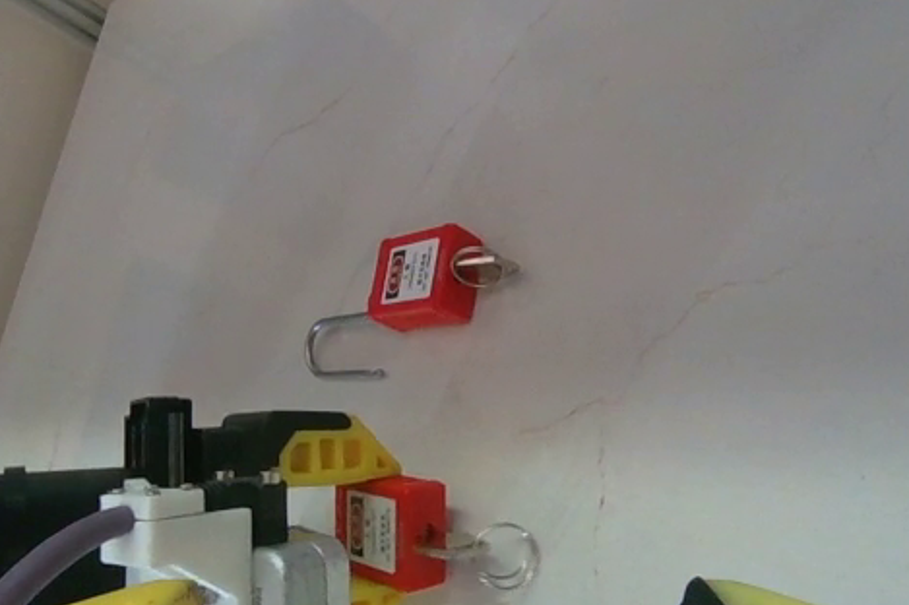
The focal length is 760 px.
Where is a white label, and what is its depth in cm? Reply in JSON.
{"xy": [413, 260], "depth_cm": 32.7}
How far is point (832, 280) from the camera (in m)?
0.228
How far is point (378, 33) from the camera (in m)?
0.441
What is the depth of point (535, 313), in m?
0.300
